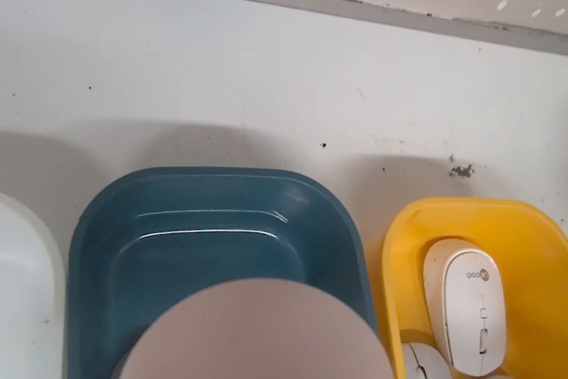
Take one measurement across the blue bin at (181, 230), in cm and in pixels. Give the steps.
True size ≈ 17.0 cm
Opposite edges: (65, 368), (337, 200)
Size in the image = √((337 - 65)² + (368 - 200)²) = 320 px
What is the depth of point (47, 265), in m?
0.201
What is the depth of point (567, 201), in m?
0.410
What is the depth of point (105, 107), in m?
0.301
